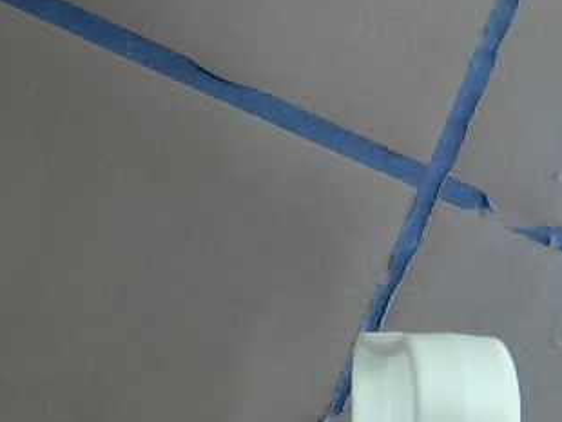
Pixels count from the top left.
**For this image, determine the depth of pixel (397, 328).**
I'd estimate 35.7 cm.

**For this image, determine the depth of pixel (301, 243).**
I'd estimate 34.4 cm.

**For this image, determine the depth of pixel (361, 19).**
I'd estimate 34.6 cm.

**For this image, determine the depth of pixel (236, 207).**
I'd estimate 33.5 cm.

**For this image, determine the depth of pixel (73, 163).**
I'd estimate 31.7 cm.

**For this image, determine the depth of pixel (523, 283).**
I'd estimate 37.1 cm.

